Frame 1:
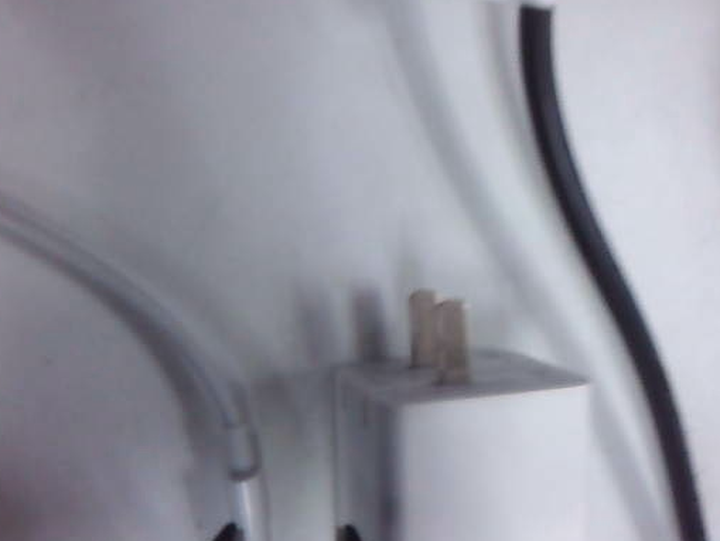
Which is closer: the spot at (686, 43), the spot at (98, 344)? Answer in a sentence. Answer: Of the two, the spot at (686, 43) and the spot at (98, 344), the one nearest the camera is the spot at (98, 344).
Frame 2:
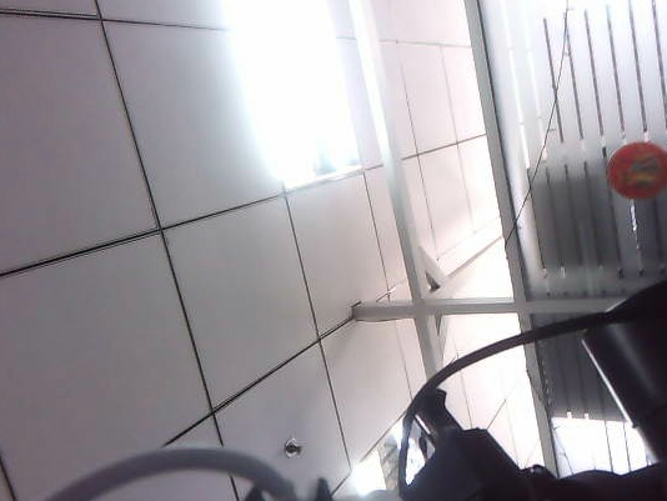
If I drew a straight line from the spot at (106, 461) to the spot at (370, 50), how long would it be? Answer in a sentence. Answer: The spot at (370, 50) lies at a distance from the spot at (106, 461) of about 1567mm.
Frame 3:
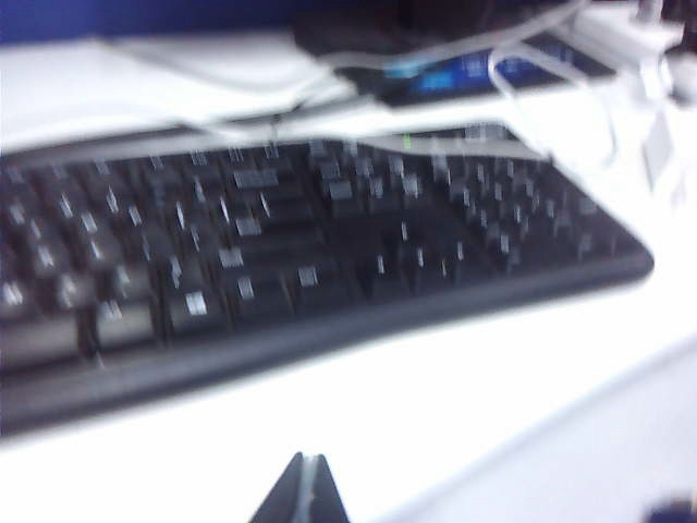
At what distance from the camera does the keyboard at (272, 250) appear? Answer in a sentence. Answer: The keyboard at (272, 250) appears at a camera distance of 204mm.
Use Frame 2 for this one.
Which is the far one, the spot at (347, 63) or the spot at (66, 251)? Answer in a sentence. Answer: From the camera's viewpoint, the farther of the spot at (347, 63) and the spot at (66, 251) is the spot at (347, 63).
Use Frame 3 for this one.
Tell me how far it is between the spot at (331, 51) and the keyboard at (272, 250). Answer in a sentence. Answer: The segment joining the spot at (331, 51) and the keyboard at (272, 250) has a length of 279mm.
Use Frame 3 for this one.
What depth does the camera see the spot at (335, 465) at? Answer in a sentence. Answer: Along the camera's viewing axis, the spot at (335, 465) is 161mm out.
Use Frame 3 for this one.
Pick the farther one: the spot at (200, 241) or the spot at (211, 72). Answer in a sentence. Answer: Of the spot at (200, 241) and the spot at (211, 72), the one with the larger depth is the spot at (211, 72).
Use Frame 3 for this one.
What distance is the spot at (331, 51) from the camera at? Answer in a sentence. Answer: The image puts the spot at (331, 51) at a depth of 422mm.
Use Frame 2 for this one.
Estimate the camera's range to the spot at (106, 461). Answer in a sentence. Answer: Looking through the camera, the spot at (106, 461) is about 1401mm away.
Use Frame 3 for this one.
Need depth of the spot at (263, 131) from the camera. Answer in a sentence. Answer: The scene depth at the spot at (263, 131) is 322mm.
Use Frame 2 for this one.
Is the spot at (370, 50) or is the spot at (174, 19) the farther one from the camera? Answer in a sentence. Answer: Of the two, the spot at (370, 50) and the spot at (174, 19), the farther is the spot at (370, 50).
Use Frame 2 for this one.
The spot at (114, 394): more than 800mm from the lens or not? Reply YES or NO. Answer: YES
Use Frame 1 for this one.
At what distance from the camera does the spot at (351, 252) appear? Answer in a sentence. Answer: The camera is separated from the spot at (351, 252) by 134mm.
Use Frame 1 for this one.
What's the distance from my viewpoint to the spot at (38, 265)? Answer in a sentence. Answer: Looking through the camera, the spot at (38, 265) is about 114mm away.
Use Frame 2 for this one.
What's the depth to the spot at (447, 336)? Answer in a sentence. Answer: The camera sees the spot at (447, 336) at a depth of 2283mm.
